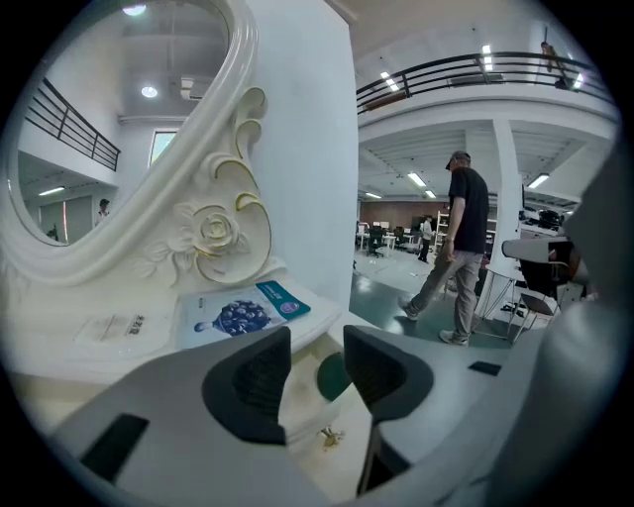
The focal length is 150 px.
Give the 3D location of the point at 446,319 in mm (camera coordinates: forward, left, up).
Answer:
(1489, -1729, -922)

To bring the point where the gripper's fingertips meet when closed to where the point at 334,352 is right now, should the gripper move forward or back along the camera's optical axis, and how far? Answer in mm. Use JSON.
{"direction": "forward", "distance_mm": 44}

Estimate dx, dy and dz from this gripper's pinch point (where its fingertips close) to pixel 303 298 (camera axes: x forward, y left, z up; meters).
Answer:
(0.096, 0.025, -0.016)

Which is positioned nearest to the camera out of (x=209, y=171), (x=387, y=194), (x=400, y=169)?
(x=209, y=171)

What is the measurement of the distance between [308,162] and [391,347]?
35.9cm

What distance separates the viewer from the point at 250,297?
0.193 metres

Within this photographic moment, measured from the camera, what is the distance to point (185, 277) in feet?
0.541

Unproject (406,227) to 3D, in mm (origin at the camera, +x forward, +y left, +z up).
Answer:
(4668, -3161, 782)

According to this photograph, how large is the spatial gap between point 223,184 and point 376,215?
5542 millimetres

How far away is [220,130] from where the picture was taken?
148mm

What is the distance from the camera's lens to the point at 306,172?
31.7 centimetres

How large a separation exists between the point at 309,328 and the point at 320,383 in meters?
0.071

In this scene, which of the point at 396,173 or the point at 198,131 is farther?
the point at 396,173

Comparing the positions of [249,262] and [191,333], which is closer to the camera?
[191,333]

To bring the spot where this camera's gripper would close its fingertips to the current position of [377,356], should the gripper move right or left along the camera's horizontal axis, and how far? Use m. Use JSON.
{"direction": "right", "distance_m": 0.022}

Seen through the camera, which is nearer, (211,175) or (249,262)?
(211,175)

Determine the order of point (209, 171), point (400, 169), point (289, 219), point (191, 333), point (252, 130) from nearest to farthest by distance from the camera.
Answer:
1. point (191, 333)
2. point (209, 171)
3. point (252, 130)
4. point (289, 219)
5. point (400, 169)

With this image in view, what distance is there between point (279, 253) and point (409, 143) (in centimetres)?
322.2

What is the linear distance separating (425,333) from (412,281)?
1700 millimetres

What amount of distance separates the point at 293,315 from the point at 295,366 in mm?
74

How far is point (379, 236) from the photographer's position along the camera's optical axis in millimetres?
4648

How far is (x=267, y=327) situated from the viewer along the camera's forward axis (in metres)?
0.143

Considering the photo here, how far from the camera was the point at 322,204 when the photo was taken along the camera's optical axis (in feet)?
1.191

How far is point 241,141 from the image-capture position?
0.572 ft

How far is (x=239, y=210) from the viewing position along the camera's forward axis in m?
0.198

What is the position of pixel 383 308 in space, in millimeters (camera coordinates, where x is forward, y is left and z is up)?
(1853, -934, -803)

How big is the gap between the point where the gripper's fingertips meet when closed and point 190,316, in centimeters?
15.4
